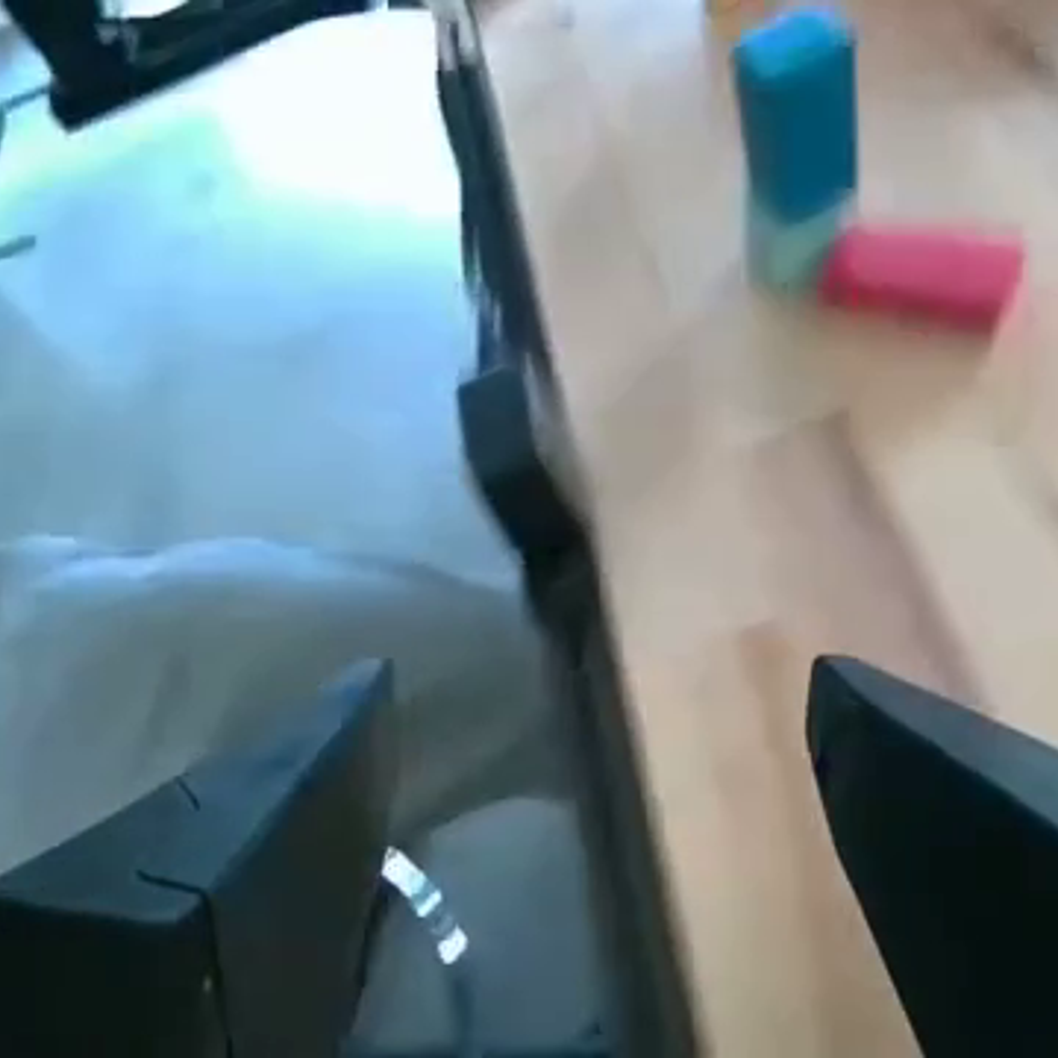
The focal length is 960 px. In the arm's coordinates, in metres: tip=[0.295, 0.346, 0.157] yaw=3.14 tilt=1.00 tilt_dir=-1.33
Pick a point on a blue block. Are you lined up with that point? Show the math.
Blue block: pixel (794, 72)
Where the gripper would land, going straight down: (797, 957)
Offset right in the picture ~ 0.046 m
Offset up in the picture ~ 0.232 m
Picture right, in the arm's axes = (cos(yaw), sin(yaw)) = (cos(3.14), sin(3.14)) = (-1.000, 0.002)
Picture up, in the arm's axes = (-sin(yaw), cos(yaw)) = (-0.002, -1.000)
Move = offset right * picture right + offset up * picture up = 0.046 * (-1.000, 0.002) + 0.232 * (-0.002, -1.000) = (-0.046, -0.232) m
Target = tip + move = (0.295, 0.346) + (-0.046, -0.232) = (0.249, 0.114) m
Distance to move = sqrt((-0.046)**2 + (-0.232)**2) = 0.237 m
Lined up (within 0.02 m)? 0.237 >= 0.02, so no
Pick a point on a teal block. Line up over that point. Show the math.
Teal block: pixel (789, 248)
Where the gripper would land, going straight down: (797, 957)
Offset right in the picture ~ 0.035 m
Offset up in the picture ~ 0.231 m
Picture right, in the arm's axes = (cos(yaw), sin(yaw)) = (cos(3.14), sin(3.14)) = (-1.000, 0.002)
Picture up, in the arm's axes = (-sin(yaw), cos(yaw)) = (-0.002, -1.000)
Move = offset right * picture right + offset up * picture up = 0.035 * (-1.000, 0.002) + 0.231 * (-0.002, -1.000) = (-0.035, -0.231) m
Target = tip + move = (0.295, 0.346) + (-0.035, -0.231) = (0.260, 0.115) m
Distance to move = sqrt((-0.035)**2 + (-0.231)**2) = 0.234 m
Lined up before moving (within 0.02 m)? 0.234 >= 0.02, so no
